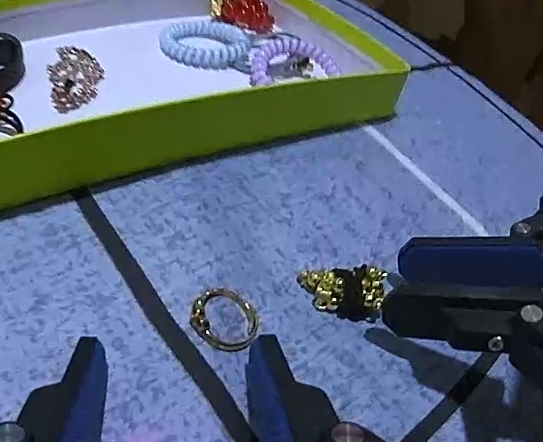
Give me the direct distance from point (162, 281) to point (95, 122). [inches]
2.3 in
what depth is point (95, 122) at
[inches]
5.7 in
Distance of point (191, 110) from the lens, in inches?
6.6 in
